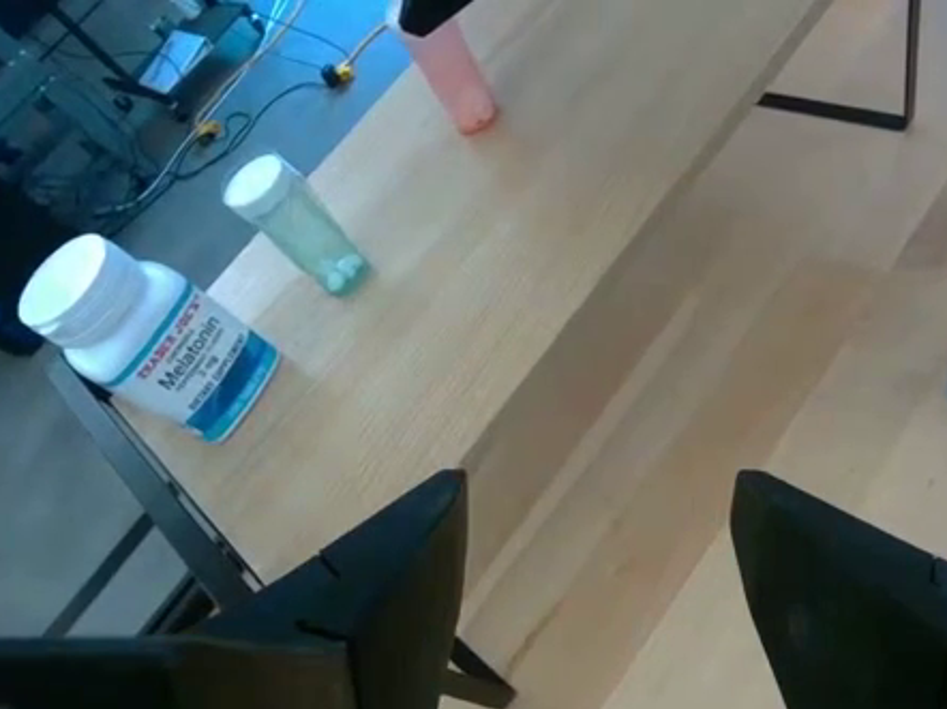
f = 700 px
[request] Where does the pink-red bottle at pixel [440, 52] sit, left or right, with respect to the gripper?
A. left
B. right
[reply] A
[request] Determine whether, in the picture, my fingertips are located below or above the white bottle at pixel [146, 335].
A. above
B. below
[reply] B
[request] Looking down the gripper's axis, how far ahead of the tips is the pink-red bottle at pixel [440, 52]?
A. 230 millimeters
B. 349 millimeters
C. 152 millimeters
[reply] A
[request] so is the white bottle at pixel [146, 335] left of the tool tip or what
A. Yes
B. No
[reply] A
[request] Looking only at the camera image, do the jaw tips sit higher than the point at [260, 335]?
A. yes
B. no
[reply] B
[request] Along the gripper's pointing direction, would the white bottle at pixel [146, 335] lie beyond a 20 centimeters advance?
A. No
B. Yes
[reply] A
